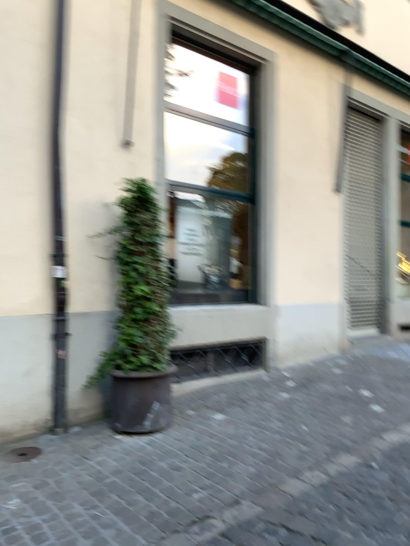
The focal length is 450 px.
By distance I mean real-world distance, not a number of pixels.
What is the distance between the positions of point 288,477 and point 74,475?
1389 millimetres

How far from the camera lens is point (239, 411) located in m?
4.00

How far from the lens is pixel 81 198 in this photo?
163 inches

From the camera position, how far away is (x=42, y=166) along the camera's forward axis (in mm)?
3904

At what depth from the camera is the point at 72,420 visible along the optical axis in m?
3.96

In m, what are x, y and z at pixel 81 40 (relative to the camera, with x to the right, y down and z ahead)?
(-1.14, -2.10, 4.20)

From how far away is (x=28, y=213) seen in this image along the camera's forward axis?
381 centimetres

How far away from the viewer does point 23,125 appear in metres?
3.81

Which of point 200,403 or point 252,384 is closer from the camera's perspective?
point 200,403

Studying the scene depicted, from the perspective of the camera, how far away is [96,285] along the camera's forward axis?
13.9ft

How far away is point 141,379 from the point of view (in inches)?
149

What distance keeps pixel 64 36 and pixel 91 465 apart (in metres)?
3.60

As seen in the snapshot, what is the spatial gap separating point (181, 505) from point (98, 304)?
82.6 inches

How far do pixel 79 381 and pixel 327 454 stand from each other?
2.16 metres

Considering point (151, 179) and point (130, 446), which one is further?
point (151, 179)

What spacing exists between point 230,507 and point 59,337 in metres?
2.14

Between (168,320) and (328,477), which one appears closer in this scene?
(328,477)

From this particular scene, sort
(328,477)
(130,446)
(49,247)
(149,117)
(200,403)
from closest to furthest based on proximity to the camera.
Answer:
(328,477) < (130,446) < (49,247) < (200,403) < (149,117)

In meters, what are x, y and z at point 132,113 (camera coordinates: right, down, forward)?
(-0.72, -1.55, 4.55)

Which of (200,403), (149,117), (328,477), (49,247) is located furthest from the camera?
(149,117)

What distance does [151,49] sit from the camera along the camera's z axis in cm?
470

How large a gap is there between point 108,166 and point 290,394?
281 centimetres

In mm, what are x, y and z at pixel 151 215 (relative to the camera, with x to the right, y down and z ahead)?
(-477, -469, 4117)
